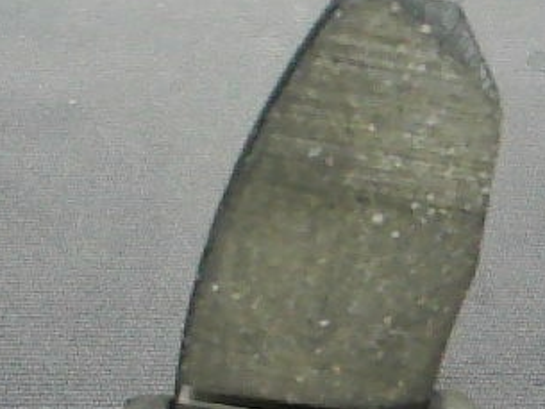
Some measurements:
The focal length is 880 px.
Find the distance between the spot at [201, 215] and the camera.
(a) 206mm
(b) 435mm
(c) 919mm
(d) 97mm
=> b
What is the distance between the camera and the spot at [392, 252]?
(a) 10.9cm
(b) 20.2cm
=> a
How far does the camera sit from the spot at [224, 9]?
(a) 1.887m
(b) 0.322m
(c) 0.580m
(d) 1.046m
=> c
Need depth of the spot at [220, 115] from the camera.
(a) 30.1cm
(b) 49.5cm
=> b
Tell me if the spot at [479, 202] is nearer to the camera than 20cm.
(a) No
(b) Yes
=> b
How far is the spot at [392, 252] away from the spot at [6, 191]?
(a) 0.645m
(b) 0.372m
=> b
